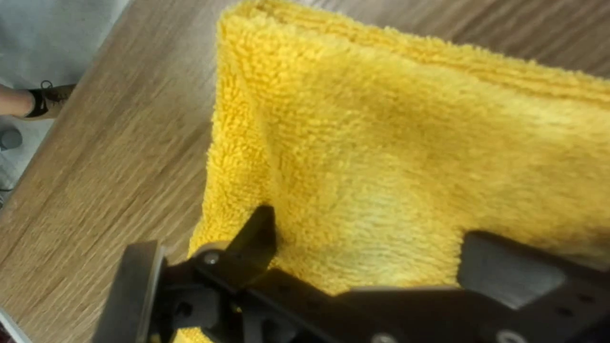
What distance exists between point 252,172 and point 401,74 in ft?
0.219

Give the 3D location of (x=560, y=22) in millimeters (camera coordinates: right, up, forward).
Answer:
(78, 46, 107)

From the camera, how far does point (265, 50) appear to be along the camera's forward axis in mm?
118

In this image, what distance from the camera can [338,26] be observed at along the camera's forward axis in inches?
4.66

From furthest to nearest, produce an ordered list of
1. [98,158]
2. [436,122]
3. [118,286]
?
[98,158]
[436,122]
[118,286]

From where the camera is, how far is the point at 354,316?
0.253ft

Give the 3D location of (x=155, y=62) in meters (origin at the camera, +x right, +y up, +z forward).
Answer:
(-0.068, 0.050, 0.158)

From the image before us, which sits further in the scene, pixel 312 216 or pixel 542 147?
pixel 312 216

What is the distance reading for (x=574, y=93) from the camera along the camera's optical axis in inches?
4.22

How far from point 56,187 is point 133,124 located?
2.80 inches

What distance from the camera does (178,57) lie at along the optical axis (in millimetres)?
154

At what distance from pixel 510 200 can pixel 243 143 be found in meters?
0.098

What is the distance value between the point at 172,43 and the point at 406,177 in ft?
0.376

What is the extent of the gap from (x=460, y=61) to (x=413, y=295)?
2.94 inches

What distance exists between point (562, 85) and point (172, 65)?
0.148m

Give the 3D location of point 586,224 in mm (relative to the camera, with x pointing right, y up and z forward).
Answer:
(95, -17, 118)

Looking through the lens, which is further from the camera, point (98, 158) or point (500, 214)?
point (98, 158)

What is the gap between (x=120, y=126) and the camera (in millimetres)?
173

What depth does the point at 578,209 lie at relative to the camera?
0.116 metres

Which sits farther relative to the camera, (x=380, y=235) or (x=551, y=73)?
(x=380, y=235)

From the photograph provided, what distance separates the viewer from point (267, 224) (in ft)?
0.438

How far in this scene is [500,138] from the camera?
0.368 feet

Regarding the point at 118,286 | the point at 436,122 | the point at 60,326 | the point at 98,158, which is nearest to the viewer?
the point at 118,286
